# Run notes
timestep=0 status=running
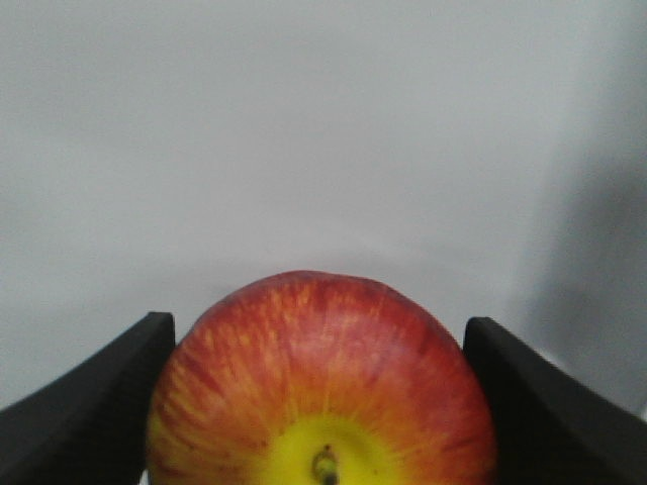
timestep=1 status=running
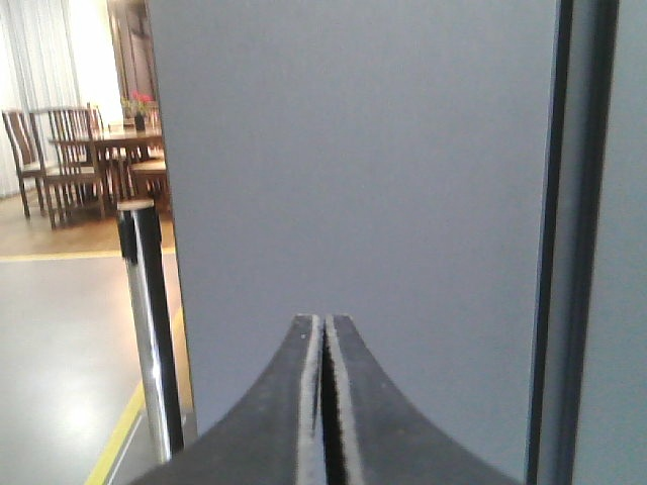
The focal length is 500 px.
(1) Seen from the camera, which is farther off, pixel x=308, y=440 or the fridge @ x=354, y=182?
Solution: fridge @ x=354, y=182
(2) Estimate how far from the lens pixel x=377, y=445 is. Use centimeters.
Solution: 6.8
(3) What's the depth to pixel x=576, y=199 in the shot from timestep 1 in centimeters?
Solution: 49.0
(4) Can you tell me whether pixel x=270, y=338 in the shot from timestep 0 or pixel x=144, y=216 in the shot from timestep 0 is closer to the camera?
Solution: pixel x=270, y=338 in the shot from timestep 0
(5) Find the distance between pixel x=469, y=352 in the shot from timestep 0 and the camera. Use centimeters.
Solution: 11.5
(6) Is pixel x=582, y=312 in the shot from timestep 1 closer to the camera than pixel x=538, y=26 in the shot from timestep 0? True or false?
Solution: False
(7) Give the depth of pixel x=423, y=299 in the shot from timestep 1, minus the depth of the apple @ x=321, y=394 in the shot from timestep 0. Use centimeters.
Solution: 46.2
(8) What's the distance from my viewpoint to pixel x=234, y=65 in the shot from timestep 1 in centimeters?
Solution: 48.9
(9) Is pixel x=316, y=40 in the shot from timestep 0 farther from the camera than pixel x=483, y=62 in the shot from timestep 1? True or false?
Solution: False
